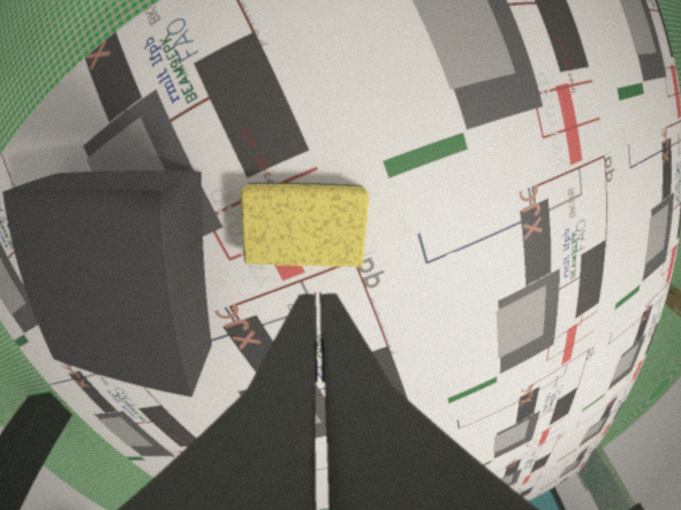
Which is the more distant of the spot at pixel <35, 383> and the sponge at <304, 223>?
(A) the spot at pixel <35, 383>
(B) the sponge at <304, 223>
A
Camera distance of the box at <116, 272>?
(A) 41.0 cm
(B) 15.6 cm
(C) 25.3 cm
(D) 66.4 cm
B
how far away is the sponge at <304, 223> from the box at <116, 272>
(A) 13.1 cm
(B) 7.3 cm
A
